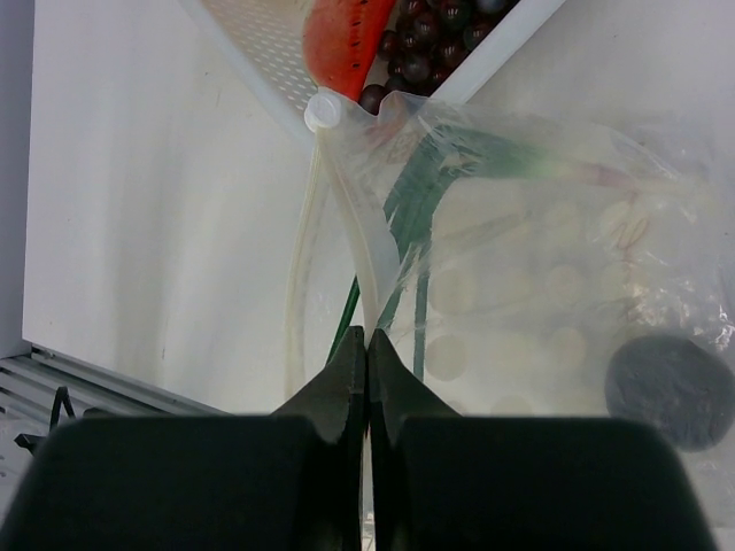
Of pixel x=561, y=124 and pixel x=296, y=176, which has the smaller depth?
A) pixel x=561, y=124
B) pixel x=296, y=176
A) pixel x=561, y=124

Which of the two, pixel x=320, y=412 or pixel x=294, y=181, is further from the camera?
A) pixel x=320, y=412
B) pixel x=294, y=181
B) pixel x=294, y=181

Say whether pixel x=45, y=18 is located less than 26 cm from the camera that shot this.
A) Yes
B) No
B) No

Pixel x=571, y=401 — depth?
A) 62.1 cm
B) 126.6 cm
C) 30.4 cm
C) 30.4 cm

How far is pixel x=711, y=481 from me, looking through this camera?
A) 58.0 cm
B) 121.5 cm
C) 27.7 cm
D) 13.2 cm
C) 27.7 cm

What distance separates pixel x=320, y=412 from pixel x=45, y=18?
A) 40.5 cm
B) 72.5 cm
B) 72.5 cm

